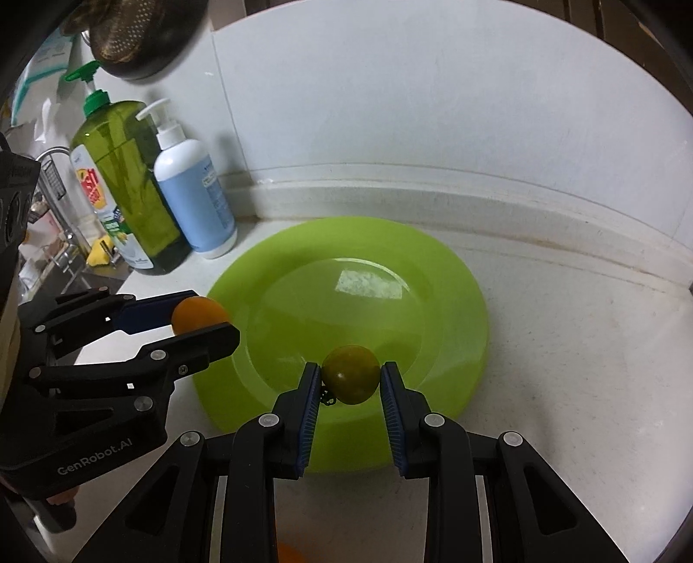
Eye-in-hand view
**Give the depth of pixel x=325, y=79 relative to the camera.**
0.183 m.

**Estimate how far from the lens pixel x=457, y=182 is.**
0.233 m.

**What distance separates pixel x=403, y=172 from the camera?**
0.244 m.

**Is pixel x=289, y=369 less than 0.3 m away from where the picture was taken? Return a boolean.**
True

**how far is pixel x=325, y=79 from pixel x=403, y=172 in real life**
0.123 m.

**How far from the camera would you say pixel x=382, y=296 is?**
0.208 m.

